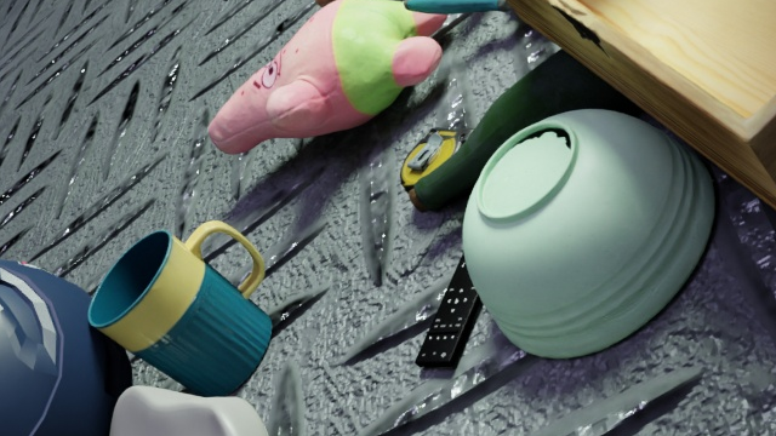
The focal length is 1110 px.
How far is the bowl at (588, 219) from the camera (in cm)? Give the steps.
Edges: (463, 230), (712, 230)
Real size ≈ 13.8 cm
Size in pixels = 712 − 463 = 249 px
Distance = focal length × real size ÷ size in pixels = 1110 × 13.8 ÷ 249 = 61.5 cm
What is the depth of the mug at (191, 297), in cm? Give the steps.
Edges: (119, 258), (264, 355)
Real size ≈ 12.7 cm
Size in pixels = √((264 − 119)² + (355 − 258)²) = 174 px
Distance = focal length × real size ÷ size in pixels = 1110 × 12.7 ÷ 174 = 81.0 cm
